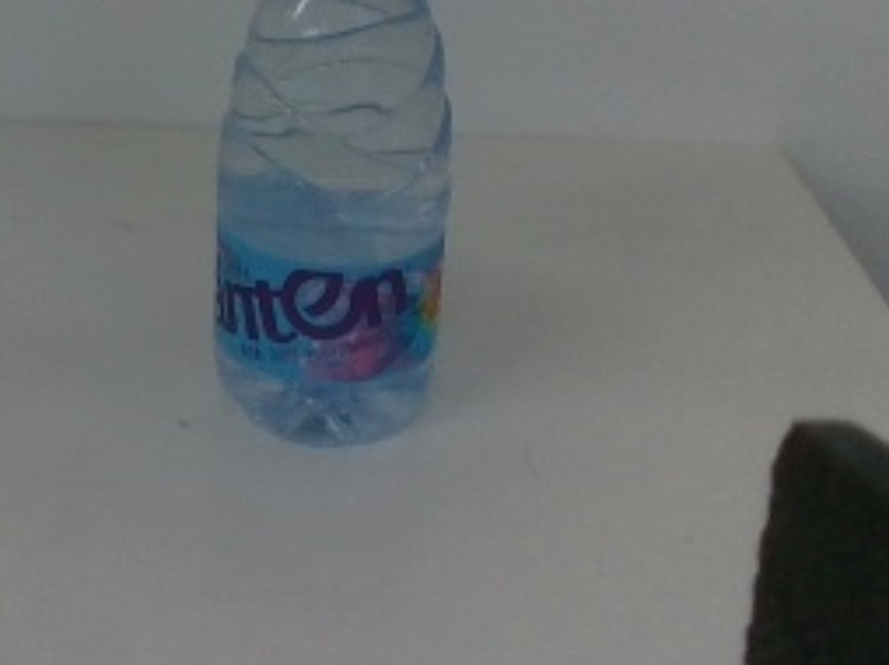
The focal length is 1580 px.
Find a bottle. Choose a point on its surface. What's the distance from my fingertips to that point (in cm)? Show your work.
Where the fingertips would meet: at (306, 520), depth ≈ 11.9 cm
Bottle: at (337, 120), depth ≈ 42.8 cm
Ahead = object depth - fingertip depth = 42.8 - 11.9 = 30.9 cm
Right of the fingertips ≈ 2.6 cm
Down from the fingertips ≈ -2.5 cm
Distance = √(ahead² + right² + down²) = √(30.9² + 2.6² + (-2.5)²) = 31.1 cm
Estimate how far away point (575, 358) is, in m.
0.511
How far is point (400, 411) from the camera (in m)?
0.462
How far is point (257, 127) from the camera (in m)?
0.437
